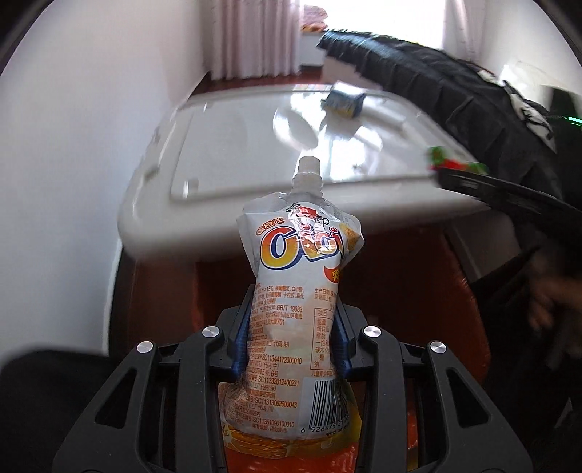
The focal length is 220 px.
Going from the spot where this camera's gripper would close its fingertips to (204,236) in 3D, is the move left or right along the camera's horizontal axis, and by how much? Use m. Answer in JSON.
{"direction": "left", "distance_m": 0.088}

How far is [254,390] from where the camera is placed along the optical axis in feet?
0.217

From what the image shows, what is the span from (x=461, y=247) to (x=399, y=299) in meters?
0.285

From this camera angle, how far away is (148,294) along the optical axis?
1.686ft

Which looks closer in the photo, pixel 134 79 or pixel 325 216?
pixel 325 216

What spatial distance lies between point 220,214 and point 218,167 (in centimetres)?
8.8

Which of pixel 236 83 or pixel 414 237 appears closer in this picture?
pixel 414 237

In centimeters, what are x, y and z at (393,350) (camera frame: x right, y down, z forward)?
(3.4, 3.8, 6.3)

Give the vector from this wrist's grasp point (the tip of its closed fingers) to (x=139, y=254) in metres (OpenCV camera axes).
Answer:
(-0.167, -0.017, 0.071)

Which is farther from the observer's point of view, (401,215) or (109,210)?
(109,210)

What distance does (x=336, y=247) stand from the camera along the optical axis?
98 millimetres

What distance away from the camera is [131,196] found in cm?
23.5

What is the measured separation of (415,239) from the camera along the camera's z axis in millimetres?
301

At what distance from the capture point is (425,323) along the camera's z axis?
0.320m

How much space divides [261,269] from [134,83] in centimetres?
87.7

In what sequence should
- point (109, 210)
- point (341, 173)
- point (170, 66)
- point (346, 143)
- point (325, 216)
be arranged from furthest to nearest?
point (170, 66) → point (109, 210) → point (346, 143) → point (341, 173) → point (325, 216)

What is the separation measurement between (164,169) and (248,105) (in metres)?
0.247

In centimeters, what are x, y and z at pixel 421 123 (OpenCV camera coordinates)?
(32.1, -28.8, 44.0)

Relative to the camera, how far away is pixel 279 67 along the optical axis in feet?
5.362

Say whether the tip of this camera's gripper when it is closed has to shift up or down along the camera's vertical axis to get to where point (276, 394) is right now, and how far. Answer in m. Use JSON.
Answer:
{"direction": "down", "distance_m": 0.020}

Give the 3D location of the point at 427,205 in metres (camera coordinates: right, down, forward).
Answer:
(0.179, -0.044, 0.257)

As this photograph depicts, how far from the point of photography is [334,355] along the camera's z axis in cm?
7.8

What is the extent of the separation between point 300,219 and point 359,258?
239mm

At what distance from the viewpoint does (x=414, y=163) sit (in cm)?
31.7

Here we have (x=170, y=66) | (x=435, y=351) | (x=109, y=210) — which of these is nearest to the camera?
(x=435, y=351)

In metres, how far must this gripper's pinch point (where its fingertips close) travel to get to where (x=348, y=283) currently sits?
0.275

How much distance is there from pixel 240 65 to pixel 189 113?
66.80 inches
